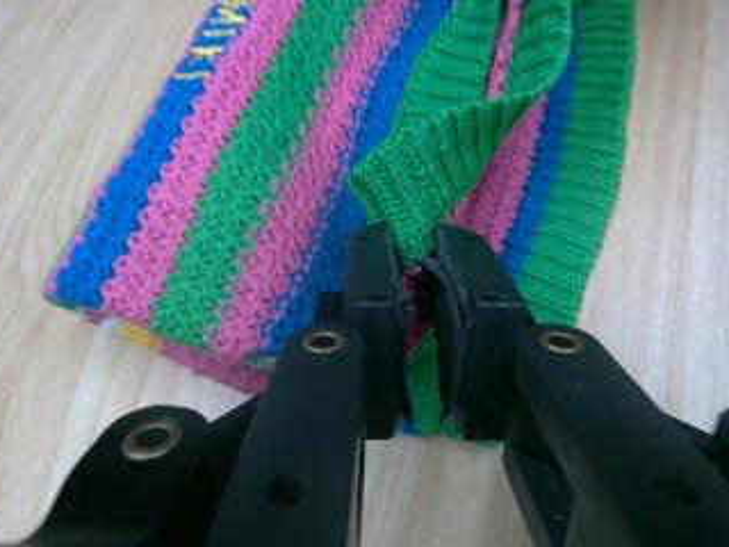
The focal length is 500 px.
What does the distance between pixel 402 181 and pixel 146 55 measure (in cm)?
15.2

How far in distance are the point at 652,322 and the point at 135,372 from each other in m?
0.139

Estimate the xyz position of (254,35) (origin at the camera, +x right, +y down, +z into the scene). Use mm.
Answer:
(-29, -63, 131)

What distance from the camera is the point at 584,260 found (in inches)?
4.92

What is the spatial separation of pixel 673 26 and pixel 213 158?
5.74 inches

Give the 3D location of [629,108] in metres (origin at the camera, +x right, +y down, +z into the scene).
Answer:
(0.078, -0.049, 0.143)

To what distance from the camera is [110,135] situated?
188mm

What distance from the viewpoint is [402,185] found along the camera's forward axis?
10.7cm

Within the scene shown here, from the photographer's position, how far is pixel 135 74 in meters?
0.200

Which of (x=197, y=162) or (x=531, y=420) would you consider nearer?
(x=531, y=420)

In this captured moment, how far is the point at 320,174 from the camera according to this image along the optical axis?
0.124 m

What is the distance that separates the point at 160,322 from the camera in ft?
0.361

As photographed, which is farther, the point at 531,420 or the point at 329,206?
the point at 329,206

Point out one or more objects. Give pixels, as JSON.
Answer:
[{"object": "green ribbed band", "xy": [463, 126]}]

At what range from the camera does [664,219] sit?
12.8cm

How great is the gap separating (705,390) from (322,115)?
0.373ft

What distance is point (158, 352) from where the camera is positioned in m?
0.143
